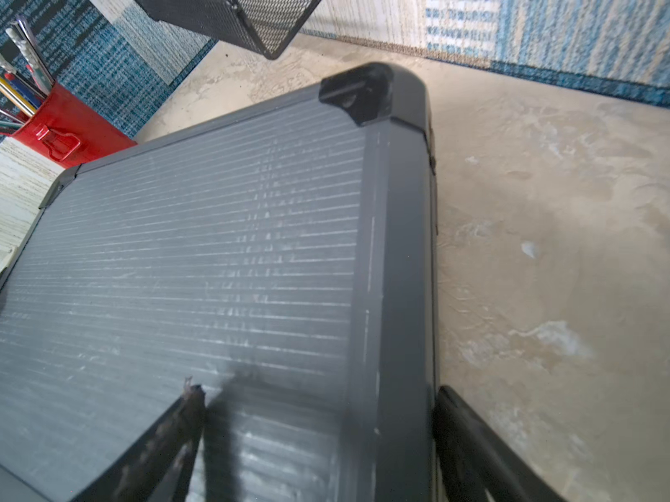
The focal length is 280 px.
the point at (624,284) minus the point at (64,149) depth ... -0.209 m.
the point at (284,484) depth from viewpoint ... 0.076 m.
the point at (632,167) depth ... 0.169 m.
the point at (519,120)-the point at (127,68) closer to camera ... The point at (519,120).
